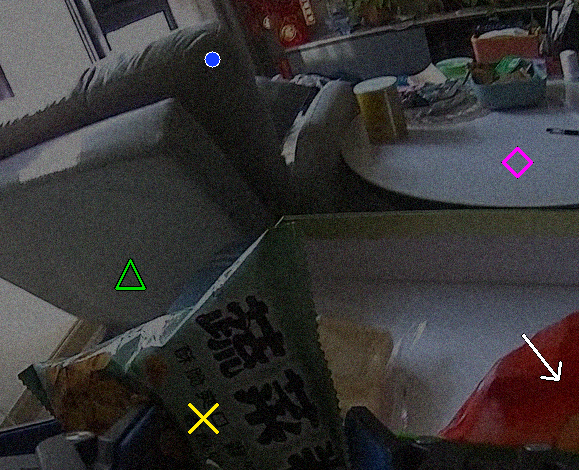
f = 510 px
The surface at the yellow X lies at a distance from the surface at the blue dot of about 54.6 cm.
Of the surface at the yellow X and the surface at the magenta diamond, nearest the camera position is the surface at the yellow X.
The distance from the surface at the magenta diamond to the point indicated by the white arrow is 65.3 cm.
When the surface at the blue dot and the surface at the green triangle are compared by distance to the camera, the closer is the surface at the blue dot.
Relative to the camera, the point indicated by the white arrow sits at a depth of 18.4 cm.
